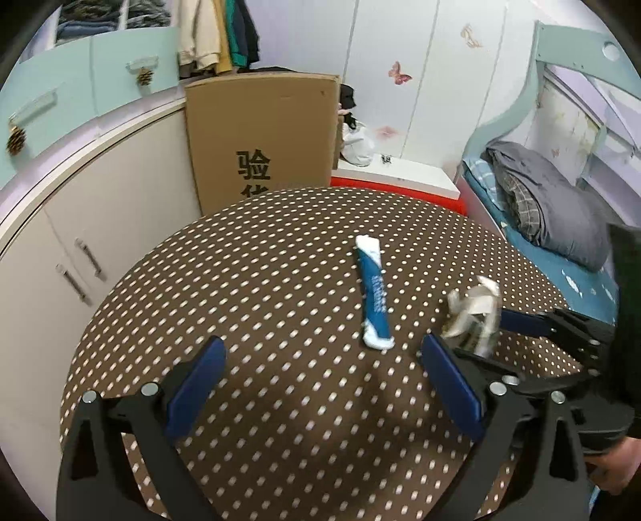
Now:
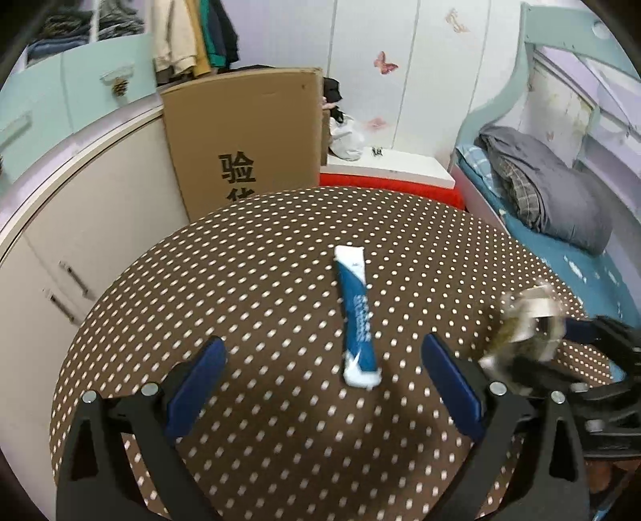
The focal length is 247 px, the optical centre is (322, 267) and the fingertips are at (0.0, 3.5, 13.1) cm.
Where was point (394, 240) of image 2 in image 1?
[401, 242]
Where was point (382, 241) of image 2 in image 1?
[390, 242]
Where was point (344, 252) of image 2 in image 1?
[363, 241]
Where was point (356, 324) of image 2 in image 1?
[373, 299]
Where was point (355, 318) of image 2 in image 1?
[373, 294]
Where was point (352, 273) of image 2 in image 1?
[370, 259]
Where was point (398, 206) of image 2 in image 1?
[407, 209]
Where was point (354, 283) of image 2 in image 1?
[371, 268]
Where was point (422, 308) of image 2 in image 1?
[423, 302]
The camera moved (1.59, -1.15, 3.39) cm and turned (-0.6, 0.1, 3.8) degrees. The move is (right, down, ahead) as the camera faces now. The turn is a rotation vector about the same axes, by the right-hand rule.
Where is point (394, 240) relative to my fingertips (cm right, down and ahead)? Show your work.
Match in image 1: (401, 242)
Lens distortion: small
Corrected for the turn = (401, 242) rotated by (0.6, -0.1, -3.8) degrees = (399, 234)
Parallax in y = 234 - 240 = -6 px, too small to triangulate
Depth by eye ~ 22.8 cm
Right of the camera ~ 6.9 cm
Down from the camera ~ -2.6 cm
From the fingertips = (right, down, depth) - fingertips = (6.9, -2.6, 22.8) - (0.0, 3.5, 13.1) = (6.9, -6.1, 9.7) cm
Between the fingers? no
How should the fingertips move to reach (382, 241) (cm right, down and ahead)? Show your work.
Match in image 1: (390, 242)
Lens distortion: small
Corrected for the turn = (390, 242) rotated by (0.6, -0.1, -3.8) degrees = (388, 235)
Parallax in x = 388 - 382 = 6 px, too small to triangulate
Depth by eye ~ 22.6 cm
Right of the camera = (x - centre x) * depth / focal length = (382 - 322) * 22.6 / 247 = 5.5 cm
Down from the camera = (y - centre y) * depth / focal length = (241 - 267) * 22.6 / 247 = -2.4 cm
From the fingertips = (right, down, depth) - fingertips = (5.5, -2.4, 22.6) - (0.0, 3.5, 13.1) = (5.5, -5.9, 9.5) cm
Between the fingers? no
